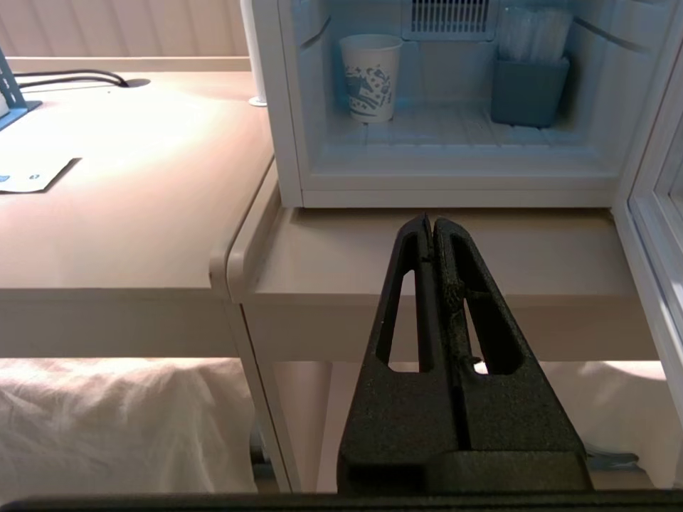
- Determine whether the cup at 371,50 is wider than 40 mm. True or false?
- True
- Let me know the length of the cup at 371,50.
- 98 mm
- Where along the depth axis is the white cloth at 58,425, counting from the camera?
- 699 mm
